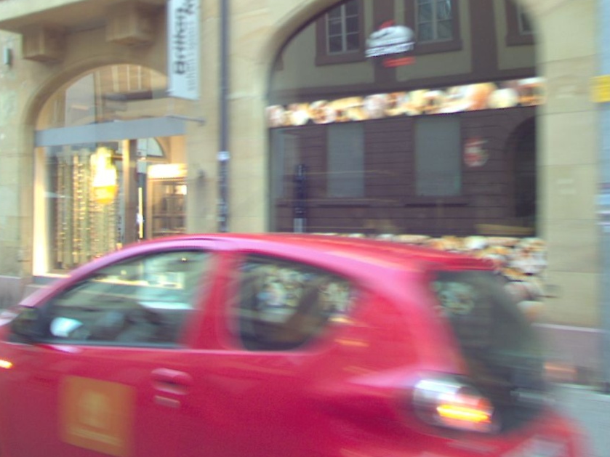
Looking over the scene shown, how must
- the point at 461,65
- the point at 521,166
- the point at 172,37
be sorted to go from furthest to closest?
the point at 521,166, the point at 461,65, the point at 172,37

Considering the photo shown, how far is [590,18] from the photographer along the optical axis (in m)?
6.12

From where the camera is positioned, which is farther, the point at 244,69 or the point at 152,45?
the point at 152,45

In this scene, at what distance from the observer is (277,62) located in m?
8.29

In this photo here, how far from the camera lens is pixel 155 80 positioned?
10992mm

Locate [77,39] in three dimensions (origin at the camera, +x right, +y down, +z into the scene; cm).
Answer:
(-308, -248, 945)

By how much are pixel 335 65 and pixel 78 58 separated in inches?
143

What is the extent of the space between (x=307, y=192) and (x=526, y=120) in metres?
5.14

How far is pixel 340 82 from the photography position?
1052cm

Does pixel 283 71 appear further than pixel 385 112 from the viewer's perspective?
Yes

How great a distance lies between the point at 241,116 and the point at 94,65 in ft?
9.00

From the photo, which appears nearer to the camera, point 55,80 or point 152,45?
point 152,45

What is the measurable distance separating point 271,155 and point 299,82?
1.11 meters

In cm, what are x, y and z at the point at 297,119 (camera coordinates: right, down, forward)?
(-9, -116, 789)

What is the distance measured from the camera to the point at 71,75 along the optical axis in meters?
9.80

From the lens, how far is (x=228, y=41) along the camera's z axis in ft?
26.6

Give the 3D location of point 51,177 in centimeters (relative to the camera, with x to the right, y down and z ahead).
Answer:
(-386, -75, 1070)

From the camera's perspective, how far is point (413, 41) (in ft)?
23.4

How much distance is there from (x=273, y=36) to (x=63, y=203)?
14.9ft

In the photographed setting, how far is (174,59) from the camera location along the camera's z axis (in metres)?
8.38

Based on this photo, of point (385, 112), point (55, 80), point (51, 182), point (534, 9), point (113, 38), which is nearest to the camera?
point (534, 9)

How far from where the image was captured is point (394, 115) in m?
7.41

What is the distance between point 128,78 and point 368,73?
3.70 m
